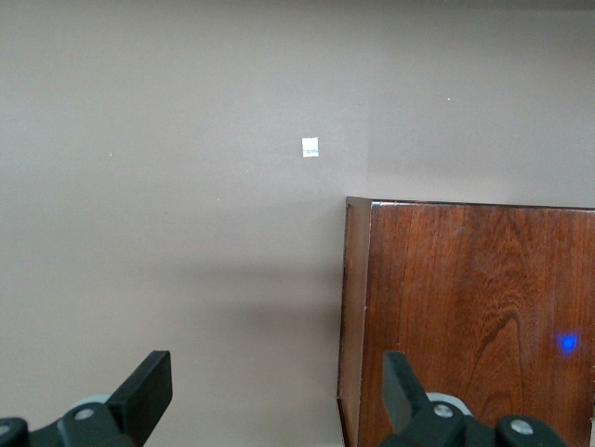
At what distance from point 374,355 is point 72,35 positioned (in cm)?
62.3

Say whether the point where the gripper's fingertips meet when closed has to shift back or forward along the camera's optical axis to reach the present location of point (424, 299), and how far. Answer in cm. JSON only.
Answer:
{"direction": "forward", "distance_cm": 20.9}

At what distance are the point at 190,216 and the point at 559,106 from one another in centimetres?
60.6

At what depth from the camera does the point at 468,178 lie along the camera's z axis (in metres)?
0.571

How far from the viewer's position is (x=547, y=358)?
0.382m

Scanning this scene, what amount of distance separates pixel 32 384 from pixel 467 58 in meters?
0.878

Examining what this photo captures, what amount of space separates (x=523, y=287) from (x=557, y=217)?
0.260 ft

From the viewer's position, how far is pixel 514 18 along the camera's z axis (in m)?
0.545

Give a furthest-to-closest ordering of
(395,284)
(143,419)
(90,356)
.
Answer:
(90,356) > (395,284) > (143,419)

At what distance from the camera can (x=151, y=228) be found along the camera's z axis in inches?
22.56

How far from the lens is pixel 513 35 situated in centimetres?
54.8

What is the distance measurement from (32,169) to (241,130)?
336mm

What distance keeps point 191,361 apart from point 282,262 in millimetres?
226

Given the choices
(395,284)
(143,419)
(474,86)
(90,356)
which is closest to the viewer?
(143,419)

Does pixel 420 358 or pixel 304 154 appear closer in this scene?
pixel 420 358

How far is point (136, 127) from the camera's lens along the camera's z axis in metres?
0.557

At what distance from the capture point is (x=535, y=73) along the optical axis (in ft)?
1.818

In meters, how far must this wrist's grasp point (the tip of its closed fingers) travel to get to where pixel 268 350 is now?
0.453

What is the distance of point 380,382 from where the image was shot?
380 millimetres

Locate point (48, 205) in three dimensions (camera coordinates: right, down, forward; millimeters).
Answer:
(-400, -35, 568)

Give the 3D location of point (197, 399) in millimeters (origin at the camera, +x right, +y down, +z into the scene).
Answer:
(-173, 287, 601)

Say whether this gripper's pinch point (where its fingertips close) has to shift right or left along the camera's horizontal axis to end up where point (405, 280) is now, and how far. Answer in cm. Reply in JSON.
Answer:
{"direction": "right", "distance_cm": 11.9}

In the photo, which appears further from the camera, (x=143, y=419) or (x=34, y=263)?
(x=34, y=263)

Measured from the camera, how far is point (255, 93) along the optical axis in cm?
55.3

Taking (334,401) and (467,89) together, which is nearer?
(467,89)

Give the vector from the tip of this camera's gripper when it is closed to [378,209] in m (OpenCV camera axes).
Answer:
(0.089, -0.081, 0.199)

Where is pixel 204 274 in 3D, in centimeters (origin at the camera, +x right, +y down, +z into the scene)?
(-15.5, 7.5, 58.1)
